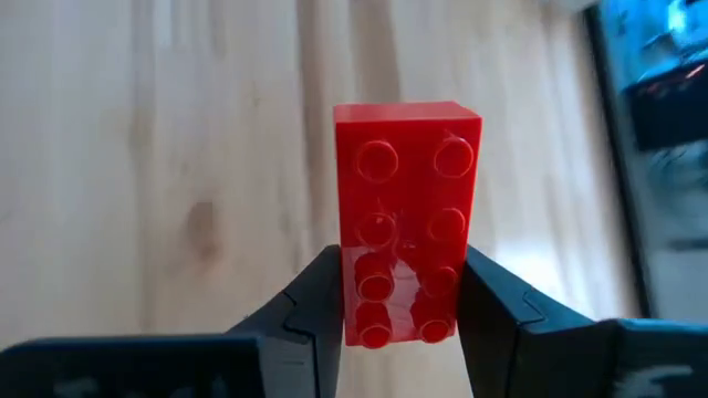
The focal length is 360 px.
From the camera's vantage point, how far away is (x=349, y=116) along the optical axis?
81mm

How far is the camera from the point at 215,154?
20.7cm

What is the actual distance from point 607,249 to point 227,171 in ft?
1.40

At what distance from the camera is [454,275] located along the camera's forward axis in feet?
0.30

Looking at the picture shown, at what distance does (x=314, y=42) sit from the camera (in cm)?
25.4

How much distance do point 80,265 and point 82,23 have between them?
0.12m

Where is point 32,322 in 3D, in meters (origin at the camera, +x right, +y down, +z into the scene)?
(-0.145, 0.053, 0.157)

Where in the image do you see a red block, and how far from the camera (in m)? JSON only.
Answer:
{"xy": [408, 210], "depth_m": 0.084}

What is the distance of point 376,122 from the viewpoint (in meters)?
0.08

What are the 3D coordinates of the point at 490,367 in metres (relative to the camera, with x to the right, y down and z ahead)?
(0.027, 0.034, 0.073)

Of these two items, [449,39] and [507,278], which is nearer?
[507,278]

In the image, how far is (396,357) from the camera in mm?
249

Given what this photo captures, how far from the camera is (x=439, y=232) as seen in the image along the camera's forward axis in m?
0.09

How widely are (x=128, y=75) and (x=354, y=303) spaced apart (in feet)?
0.60

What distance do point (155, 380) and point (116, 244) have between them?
6.73 inches

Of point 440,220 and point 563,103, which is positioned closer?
point 440,220

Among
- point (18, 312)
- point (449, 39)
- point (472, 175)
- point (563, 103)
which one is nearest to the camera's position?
point (472, 175)

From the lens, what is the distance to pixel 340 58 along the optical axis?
0.865 feet
